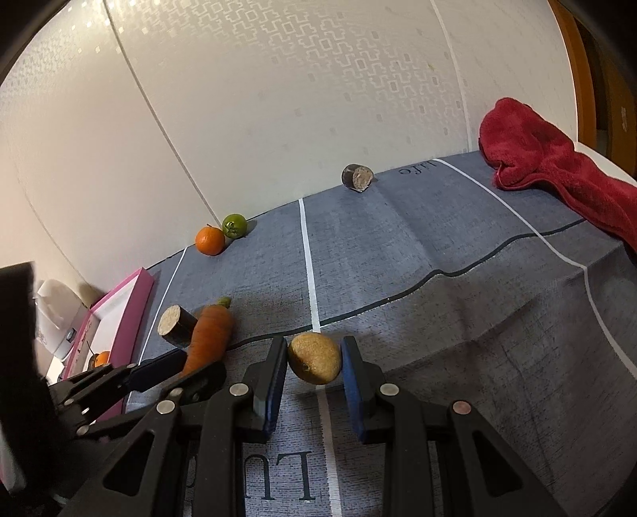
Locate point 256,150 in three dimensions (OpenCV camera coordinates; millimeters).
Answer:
(-72, -159, 268)

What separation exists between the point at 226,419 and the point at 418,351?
0.339 ft

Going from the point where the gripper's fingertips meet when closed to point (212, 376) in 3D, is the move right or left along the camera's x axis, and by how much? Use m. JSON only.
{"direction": "left", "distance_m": 0.068}

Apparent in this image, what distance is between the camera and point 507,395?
0.267ft

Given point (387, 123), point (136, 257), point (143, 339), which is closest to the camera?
point (143, 339)

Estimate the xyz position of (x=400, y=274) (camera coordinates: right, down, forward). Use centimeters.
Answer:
(6.1, -0.3, 16.7)

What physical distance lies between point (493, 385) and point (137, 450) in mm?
148

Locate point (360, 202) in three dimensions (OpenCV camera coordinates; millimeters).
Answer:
(50, -84, 258)

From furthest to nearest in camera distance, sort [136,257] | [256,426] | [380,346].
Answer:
[136,257] > [380,346] > [256,426]

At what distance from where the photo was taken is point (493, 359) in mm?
97

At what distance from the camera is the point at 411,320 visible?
0.139 metres

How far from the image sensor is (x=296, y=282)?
20.3cm

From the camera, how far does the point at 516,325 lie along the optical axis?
0.099 meters

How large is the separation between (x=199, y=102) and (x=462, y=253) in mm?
319

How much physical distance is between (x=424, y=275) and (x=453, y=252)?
0.031m

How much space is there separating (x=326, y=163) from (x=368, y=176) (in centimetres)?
5.9

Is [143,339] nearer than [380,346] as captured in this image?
No

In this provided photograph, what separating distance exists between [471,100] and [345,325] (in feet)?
1.138

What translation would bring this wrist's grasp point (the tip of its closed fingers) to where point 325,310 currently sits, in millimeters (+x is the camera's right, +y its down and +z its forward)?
(7, -14, 41)

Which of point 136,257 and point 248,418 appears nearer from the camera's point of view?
point 248,418

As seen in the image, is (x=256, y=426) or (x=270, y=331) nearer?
(x=256, y=426)

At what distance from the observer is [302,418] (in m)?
0.121

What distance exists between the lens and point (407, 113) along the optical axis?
24.2 cm

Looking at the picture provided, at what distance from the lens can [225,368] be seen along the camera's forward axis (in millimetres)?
154

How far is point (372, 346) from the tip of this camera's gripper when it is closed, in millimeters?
34

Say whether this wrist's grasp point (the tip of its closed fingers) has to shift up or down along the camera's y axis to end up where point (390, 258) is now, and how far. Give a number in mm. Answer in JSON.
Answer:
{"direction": "up", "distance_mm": 52}

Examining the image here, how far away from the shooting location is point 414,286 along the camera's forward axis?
0.505ft
